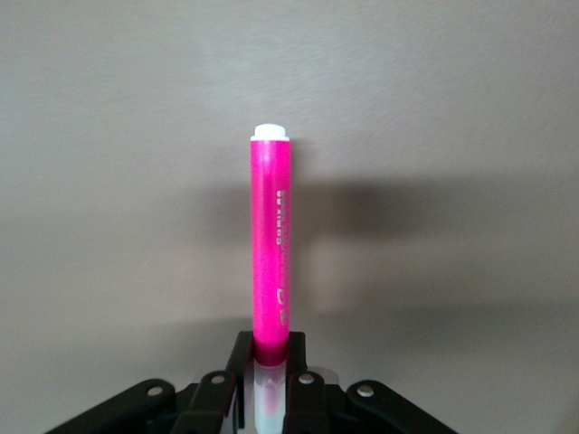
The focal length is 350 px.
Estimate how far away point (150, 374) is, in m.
0.207
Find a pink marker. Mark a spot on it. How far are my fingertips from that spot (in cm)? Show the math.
Where the fingertips would meet: at (270, 353), depth ≈ 16.4 cm
Pink marker: at (270, 144), depth ≈ 13.0 cm
Ahead = object depth - fingertip depth = 13.0 - 16.4 = -3.4 cm
Right of the fingertips ≈ 0.2 cm
Down from the fingertips ≈ -9.1 cm
Straight-line distance = √(ahead² + right² + down²) = √((-3.4)² + 0.2² + (-9.1)²) = 9.7 cm
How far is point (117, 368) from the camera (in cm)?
20.8
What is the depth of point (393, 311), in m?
0.184
